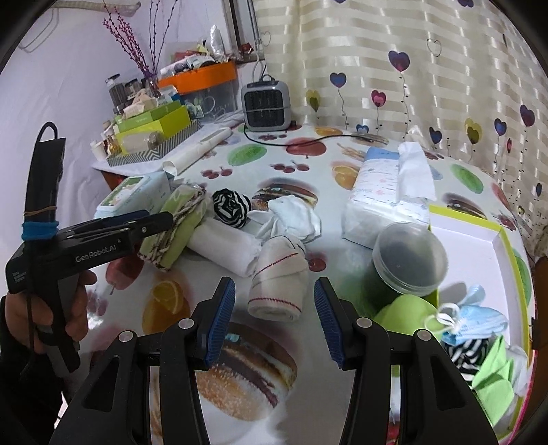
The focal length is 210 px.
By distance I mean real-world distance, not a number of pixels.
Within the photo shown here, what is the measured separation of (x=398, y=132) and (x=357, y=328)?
0.634 metres

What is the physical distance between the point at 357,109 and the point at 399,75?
18.0 centimetres

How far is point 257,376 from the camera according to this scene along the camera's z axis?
14.7 cm

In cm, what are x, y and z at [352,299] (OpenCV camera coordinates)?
(7.7, 6.7, 18.5)

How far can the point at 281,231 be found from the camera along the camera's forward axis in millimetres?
210

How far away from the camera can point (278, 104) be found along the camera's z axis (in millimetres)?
442

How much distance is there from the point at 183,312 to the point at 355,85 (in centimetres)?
62.8

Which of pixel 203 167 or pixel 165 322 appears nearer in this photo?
pixel 165 322

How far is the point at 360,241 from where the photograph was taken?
21.9cm

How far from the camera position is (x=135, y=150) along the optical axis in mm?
496

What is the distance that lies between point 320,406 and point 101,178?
4.106 feet

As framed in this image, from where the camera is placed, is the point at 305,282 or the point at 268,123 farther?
the point at 268,123

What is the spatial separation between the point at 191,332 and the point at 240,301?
13.2 cm

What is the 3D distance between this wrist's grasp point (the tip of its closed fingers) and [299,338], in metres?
0.074

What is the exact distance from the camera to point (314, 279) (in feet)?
0.679

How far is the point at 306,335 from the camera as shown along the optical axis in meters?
0.168

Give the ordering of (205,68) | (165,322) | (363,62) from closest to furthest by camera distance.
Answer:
(165,322), (363,62), (205,68)

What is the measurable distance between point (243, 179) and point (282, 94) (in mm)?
253

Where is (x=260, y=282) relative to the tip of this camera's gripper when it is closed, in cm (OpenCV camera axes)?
(-1.1, 0.6, 3.9)

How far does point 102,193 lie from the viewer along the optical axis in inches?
33.55

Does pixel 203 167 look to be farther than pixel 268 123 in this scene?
No

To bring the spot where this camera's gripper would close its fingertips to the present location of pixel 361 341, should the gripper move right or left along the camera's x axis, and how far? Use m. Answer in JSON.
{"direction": "right", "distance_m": 0.033}

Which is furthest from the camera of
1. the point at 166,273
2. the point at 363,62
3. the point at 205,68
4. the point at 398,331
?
the point at 205,68

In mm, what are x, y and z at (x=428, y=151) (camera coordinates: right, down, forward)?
(364, -183, 369)

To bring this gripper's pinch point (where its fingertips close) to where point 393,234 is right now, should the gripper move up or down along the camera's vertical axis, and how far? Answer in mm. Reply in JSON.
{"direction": "up", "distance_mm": 32}

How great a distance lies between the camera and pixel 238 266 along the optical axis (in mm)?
211

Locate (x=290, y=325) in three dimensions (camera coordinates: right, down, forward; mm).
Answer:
(16, 86, 177)
